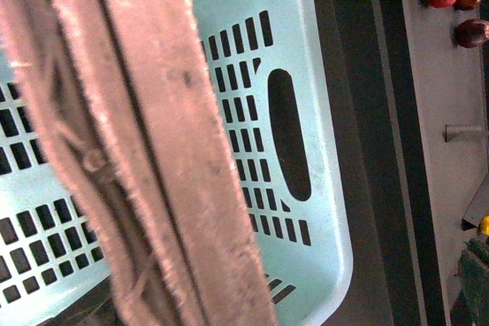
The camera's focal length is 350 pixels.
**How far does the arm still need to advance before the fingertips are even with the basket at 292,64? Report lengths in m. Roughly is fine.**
0.19 m

